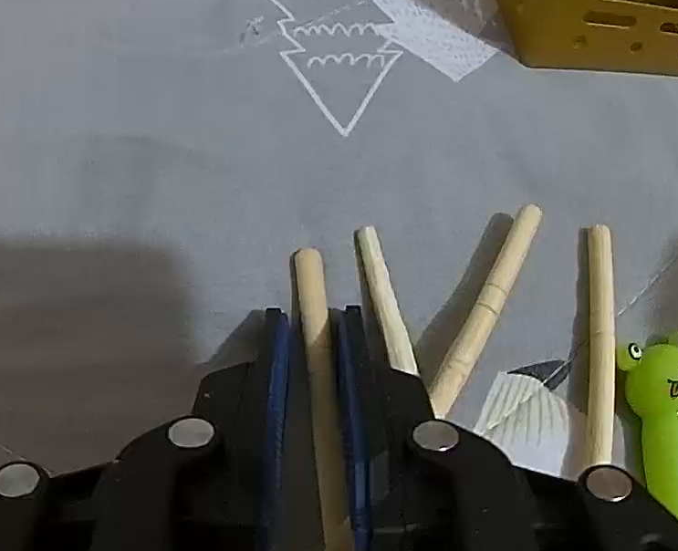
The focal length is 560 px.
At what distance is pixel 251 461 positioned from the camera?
7.5cm

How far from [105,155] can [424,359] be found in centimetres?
9.6

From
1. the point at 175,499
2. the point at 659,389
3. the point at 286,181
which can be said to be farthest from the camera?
the point at 286,181

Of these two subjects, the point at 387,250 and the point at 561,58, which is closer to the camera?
the point at 387,250

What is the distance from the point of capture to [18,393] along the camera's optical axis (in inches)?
4.46

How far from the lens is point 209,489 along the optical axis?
0.229ft

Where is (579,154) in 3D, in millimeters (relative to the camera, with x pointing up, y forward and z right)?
(32, 147, 69)

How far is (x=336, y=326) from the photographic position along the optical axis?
0.124 m

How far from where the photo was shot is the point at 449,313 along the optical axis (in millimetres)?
128

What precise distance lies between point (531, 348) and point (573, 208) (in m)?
0.041

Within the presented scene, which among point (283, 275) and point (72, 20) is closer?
point (283, 275)

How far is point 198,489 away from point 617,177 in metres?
0.135

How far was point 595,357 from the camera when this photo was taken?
0.123 metres

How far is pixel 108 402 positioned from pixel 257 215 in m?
0.056

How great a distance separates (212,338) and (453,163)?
0.075 metres

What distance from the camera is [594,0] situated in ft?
0.445

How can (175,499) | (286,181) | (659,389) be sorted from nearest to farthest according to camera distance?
(175,499)
(659,389)
(286,181)

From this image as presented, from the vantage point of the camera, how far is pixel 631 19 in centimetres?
14.2

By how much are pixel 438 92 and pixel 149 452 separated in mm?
123

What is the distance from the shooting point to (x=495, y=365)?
0.406ft

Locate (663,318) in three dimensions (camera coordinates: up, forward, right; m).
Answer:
(-0.014, 0.129, 0.084)

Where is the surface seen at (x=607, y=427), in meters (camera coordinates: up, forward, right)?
(-0.037, 0.116, 0.061)
